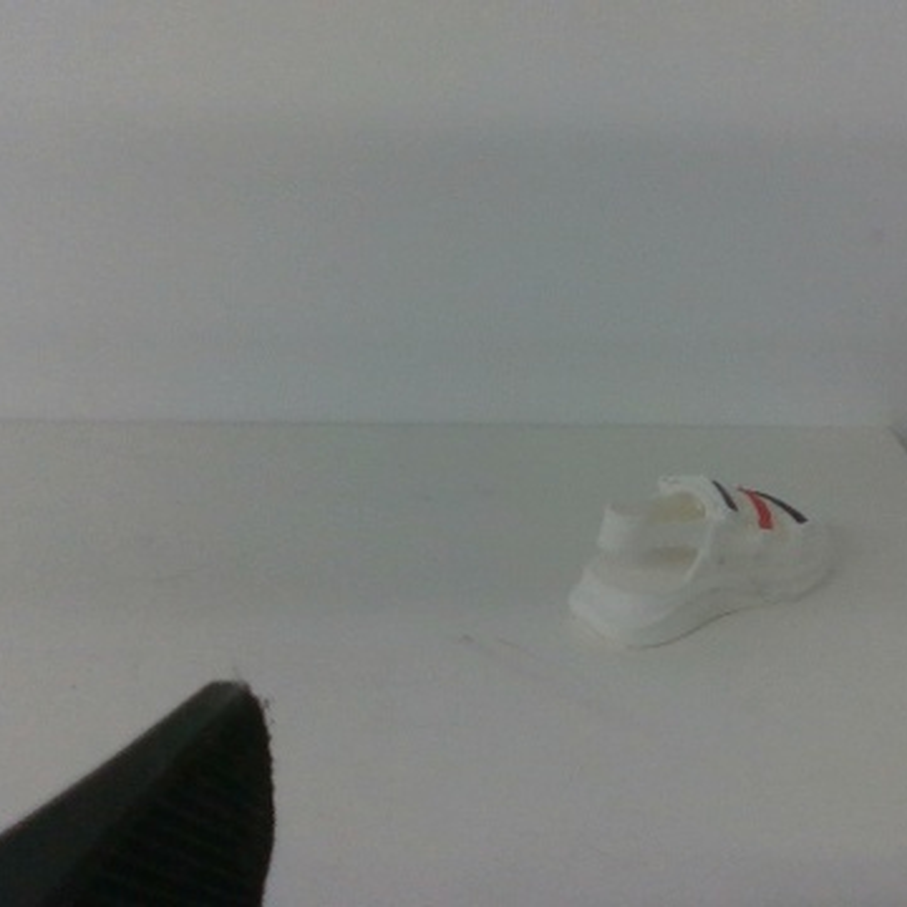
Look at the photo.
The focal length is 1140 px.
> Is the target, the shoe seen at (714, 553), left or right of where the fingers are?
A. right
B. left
A
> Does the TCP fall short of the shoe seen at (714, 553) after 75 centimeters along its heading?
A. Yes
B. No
B
